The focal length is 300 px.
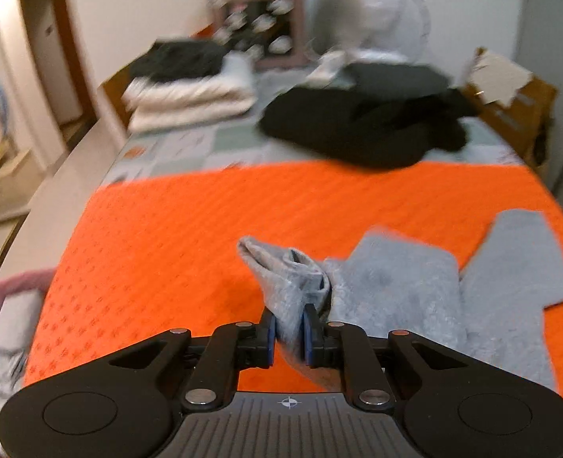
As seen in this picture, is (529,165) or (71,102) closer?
(529,165)

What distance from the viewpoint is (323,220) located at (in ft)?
1.14

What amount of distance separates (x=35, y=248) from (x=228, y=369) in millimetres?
2104

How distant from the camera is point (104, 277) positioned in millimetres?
303

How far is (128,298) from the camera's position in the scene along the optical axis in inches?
11.14

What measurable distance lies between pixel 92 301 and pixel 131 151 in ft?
1.09

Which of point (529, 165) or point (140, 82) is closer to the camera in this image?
point (140, 82)

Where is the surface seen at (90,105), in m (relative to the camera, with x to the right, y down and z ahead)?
(-2.309, -1.504, 2.825)

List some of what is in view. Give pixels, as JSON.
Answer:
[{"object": "pink-rimmed basket", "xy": [12, 321]}, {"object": "grey garment", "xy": [392, 281]}]

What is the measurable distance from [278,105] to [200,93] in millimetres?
156

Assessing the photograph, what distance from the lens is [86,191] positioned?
1.79 meters

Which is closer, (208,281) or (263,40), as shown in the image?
(208,281)

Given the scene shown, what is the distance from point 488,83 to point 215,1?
1.02 metres

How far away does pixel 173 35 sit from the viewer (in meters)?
0.86

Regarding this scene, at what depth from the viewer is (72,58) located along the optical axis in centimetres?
233.4

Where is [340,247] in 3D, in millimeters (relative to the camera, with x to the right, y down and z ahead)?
(64, 20, 317)

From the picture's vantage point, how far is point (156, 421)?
0.05 meters

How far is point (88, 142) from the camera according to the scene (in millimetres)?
2395
